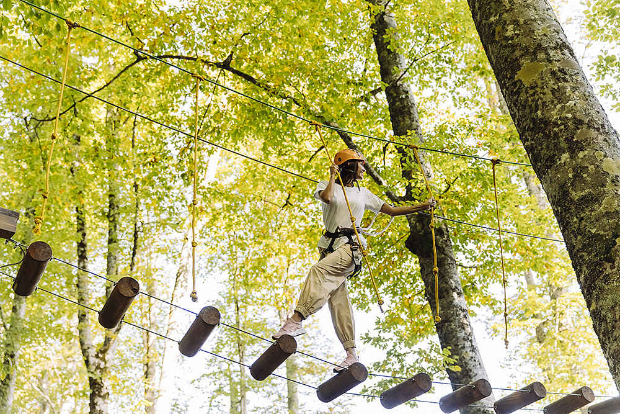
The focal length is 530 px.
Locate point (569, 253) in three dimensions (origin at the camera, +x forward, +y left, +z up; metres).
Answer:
(2.19, -1.06, -0.19)

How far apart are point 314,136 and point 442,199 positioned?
359 cm

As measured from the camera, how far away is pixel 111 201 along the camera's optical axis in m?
9.21

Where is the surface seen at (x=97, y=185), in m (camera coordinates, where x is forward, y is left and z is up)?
(9.94, 3.95, 0.40)

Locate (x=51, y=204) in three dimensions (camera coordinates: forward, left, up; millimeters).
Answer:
(7570, 3666, 35)

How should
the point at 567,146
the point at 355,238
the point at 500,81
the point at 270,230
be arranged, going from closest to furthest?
the point at 567,146 < the point at 500,81 < the point at 355,238 < the point at 270,230

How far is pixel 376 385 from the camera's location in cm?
796

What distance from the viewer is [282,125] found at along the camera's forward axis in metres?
7.30

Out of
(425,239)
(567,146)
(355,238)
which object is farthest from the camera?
(425,239)

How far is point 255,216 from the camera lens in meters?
12.4

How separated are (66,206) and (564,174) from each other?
778 centimetres

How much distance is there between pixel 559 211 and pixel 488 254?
641 centimetres

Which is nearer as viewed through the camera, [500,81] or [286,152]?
[500,81]

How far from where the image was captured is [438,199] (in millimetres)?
6203

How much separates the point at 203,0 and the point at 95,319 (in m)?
7.12

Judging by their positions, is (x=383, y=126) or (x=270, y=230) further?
(x=270, y=230)

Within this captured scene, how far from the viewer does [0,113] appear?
928 cm

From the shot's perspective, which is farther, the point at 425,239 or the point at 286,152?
the point at 286,152

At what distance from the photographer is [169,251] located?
40.9ft

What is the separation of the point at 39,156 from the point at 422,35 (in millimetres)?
5633

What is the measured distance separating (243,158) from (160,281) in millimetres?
3989

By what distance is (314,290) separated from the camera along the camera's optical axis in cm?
399

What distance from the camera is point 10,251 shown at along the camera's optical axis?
8633 millimetres
